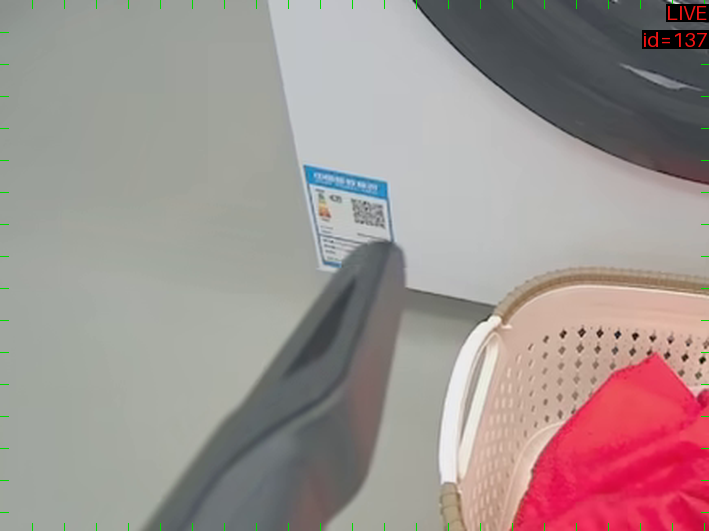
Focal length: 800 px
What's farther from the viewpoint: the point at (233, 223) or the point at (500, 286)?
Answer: the point at (233, 223)
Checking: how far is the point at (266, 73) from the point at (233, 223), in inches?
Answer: about 9.0 inches
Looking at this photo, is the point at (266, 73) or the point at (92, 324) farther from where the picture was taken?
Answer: the point at (266, 73)
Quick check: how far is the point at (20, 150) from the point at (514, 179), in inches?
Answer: about 20.1 inches
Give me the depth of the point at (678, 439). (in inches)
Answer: about 16.3 inches
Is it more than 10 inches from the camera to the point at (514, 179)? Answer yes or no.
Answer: yes
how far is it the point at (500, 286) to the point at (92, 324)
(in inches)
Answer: about 11.9 inches
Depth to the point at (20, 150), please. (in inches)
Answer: about 32.8 inches
